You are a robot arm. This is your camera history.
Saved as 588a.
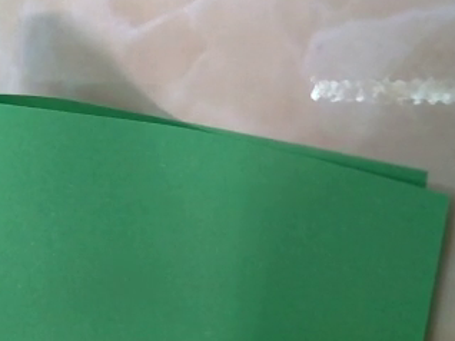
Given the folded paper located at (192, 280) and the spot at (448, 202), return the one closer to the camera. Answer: The spot at (448, 202)
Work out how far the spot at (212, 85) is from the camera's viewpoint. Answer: 85 millimetres
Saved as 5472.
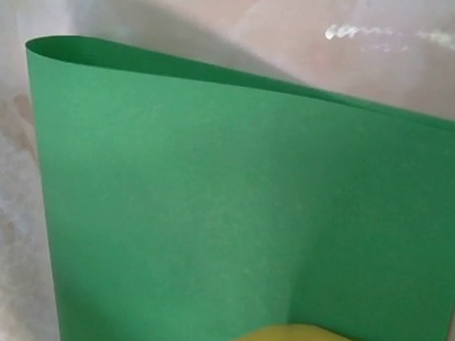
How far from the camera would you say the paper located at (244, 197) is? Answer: 89 millimetres
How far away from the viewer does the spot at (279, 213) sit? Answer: 85 millimetres
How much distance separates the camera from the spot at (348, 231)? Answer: 77 millimetres
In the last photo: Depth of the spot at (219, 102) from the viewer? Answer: 87 millimetres
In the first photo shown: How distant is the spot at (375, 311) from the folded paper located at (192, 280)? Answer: 30 millimetres
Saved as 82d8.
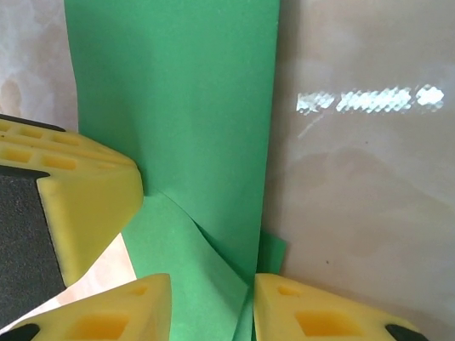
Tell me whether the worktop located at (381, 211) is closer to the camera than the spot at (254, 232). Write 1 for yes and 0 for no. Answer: 1
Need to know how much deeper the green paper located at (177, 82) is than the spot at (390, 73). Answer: 32 millimetres
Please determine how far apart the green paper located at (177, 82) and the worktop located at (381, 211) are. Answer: 67 millimetres
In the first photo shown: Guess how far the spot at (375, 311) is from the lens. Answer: 71 millimetres
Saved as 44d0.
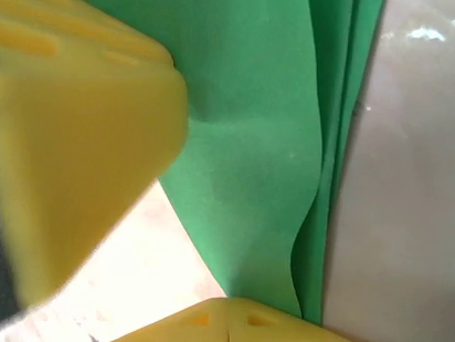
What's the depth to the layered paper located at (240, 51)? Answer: 72 millimetres
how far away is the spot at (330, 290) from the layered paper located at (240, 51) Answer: 43 millimetres
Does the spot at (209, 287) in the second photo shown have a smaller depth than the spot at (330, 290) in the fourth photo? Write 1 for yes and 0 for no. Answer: 0
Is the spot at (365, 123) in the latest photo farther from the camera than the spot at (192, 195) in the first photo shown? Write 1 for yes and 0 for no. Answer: 0
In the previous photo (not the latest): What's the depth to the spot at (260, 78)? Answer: 86 millimetres
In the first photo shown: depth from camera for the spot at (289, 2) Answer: 74 millimetres
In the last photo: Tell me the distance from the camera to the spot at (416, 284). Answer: 64 millimetres
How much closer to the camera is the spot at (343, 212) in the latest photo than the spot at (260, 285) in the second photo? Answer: 23 millimetres
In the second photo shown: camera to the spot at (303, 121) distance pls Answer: 77 millimetres
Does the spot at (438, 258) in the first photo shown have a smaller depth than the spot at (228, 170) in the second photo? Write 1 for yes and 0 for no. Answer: 1
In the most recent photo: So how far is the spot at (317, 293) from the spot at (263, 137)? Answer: 29 millimetres
